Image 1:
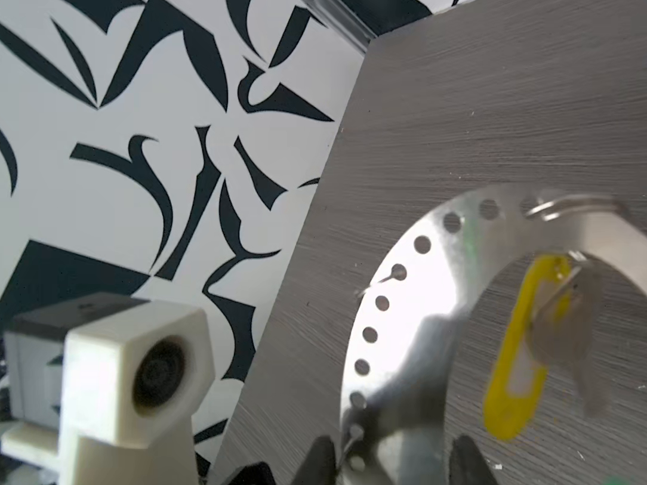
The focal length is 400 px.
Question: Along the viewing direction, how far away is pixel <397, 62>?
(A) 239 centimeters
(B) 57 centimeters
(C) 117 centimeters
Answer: B

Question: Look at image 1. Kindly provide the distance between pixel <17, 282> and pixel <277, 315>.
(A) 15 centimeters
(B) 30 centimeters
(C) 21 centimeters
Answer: B

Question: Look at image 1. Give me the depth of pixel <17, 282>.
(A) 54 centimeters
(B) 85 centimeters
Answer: A

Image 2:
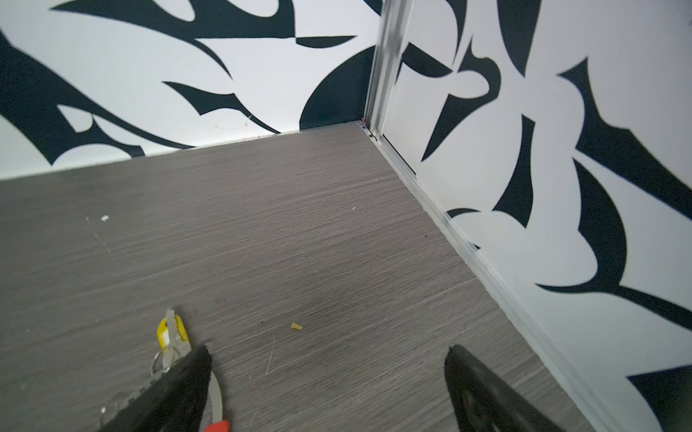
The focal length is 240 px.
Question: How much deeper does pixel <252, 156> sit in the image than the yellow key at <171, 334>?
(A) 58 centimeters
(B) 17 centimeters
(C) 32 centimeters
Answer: B

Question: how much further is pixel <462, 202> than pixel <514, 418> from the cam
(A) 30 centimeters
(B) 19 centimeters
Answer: A

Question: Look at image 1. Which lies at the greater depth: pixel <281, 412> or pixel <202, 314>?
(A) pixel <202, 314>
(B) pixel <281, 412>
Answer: B

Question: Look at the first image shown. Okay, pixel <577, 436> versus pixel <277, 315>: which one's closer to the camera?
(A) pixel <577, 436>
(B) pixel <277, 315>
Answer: A

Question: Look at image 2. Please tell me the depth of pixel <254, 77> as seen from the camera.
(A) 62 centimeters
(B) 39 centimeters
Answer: B

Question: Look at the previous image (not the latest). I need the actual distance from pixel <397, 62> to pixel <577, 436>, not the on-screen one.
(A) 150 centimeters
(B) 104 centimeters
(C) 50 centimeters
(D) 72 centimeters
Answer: C

